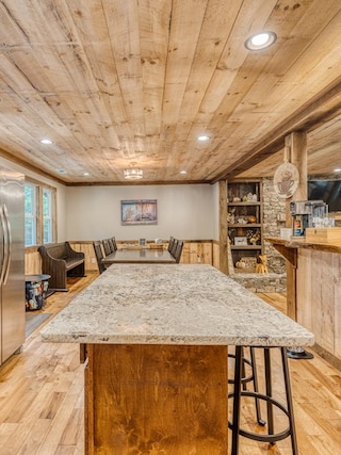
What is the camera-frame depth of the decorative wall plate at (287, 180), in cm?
351.4
